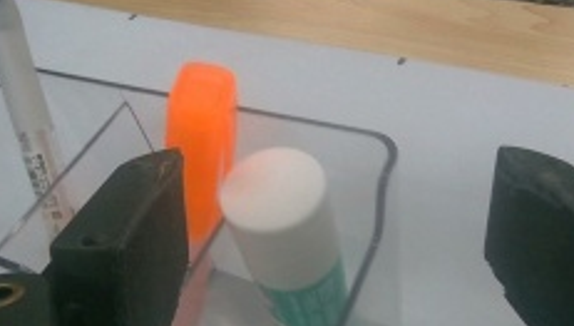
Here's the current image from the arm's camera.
### the camera and the orange marker at pixel x=202, y=130 more than 19 cm apart?
No.

### Need depth of the upright white pen at pixel x=26, y=103 from the camera.
16.8 cm.

### How far away from the viewer does the wooden strip at pixel x=470, y=21 sit?
35.2 cm.

### What's the camera-distance offset of the spot at x=468, y=245 beyond the spot at x=321, y=130?
8.1 cm.

### Find how much deeper the spot at x=485, y=88 is than the spot at x=43, y=235 in this image.
13.4 cm.

### In this picture, how far from the camera is the spot at x=78, y=307?
7.2 cm.

